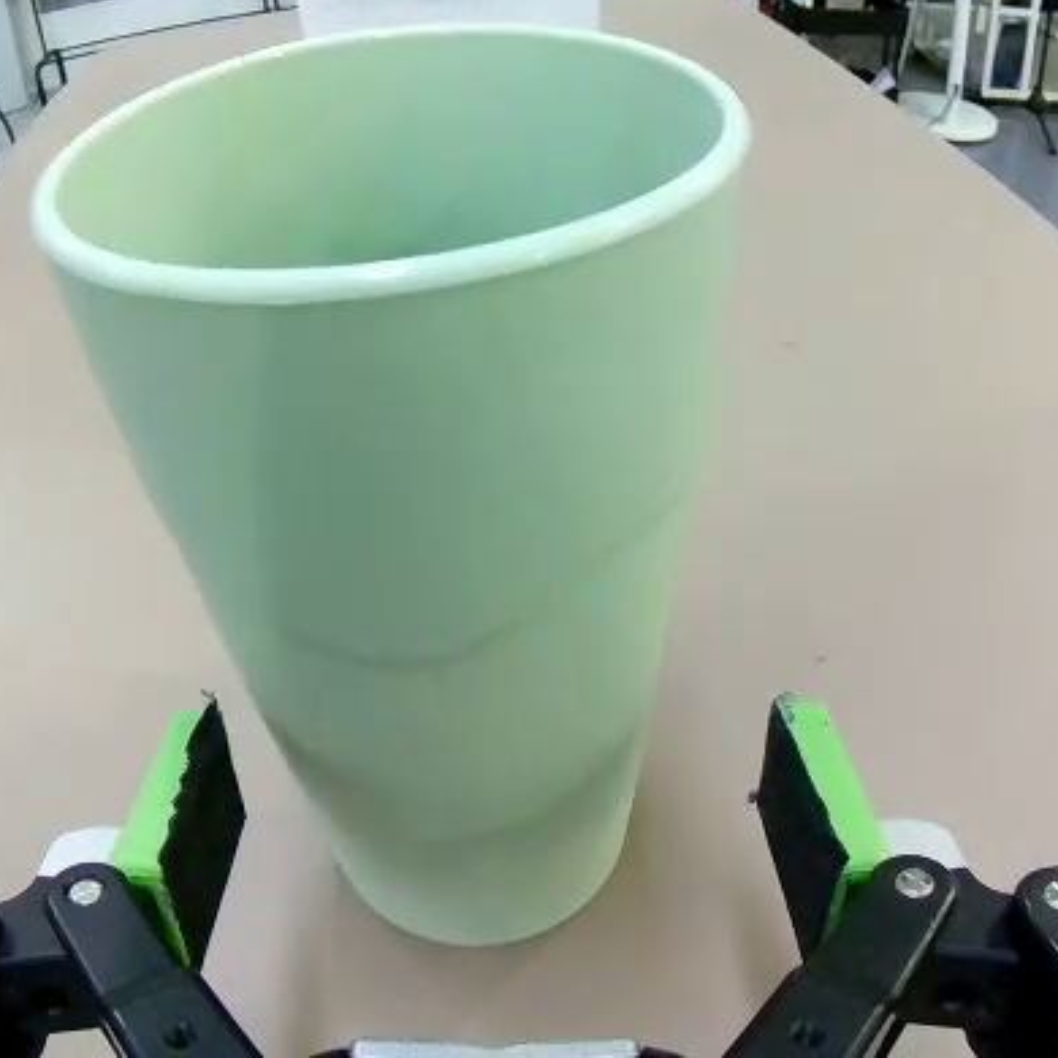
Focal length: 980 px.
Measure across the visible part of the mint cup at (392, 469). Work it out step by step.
True size: about 7.0 cm
Edge pixels: (124, 431), (685, 511)
Size in pixels = sqrt((685 - 124)^2 + (511 - 431)^2) = 567 px
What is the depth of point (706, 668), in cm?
24.2
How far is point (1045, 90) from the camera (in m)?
2.96
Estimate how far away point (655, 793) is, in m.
0.21
